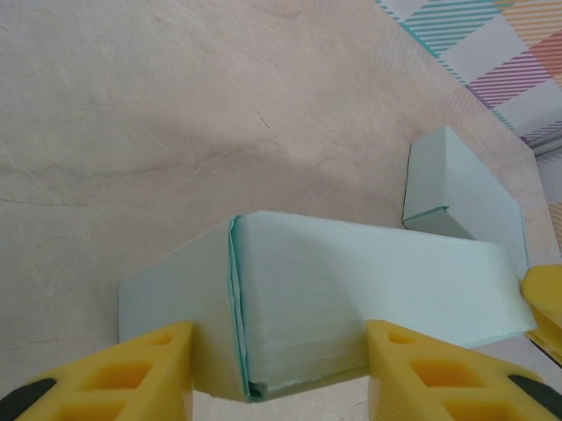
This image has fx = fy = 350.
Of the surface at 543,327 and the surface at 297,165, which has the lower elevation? the surface at 297,165
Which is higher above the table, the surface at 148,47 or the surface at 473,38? the surface at 473,38
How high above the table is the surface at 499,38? 2.4 inches
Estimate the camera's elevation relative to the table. 6.6 inches
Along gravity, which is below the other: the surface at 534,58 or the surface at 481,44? the surface at 481,44
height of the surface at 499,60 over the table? 1.7 inches
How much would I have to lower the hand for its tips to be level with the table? 3.5 inches
